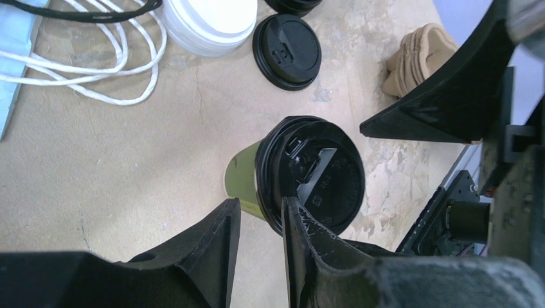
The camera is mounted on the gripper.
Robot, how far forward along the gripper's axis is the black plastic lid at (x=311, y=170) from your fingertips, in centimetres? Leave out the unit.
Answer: 3.7
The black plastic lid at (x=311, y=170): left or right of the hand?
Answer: right
